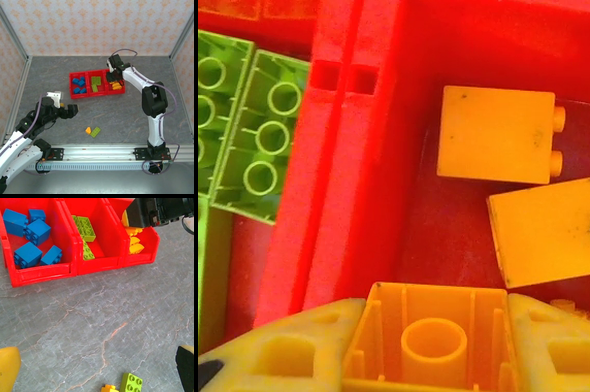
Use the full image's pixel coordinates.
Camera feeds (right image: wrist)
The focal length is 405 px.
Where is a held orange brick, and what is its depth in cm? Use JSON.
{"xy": [432, 334], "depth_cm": 7.5}
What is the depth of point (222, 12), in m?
0.141
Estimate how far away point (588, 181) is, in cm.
13.4
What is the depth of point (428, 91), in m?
0.149
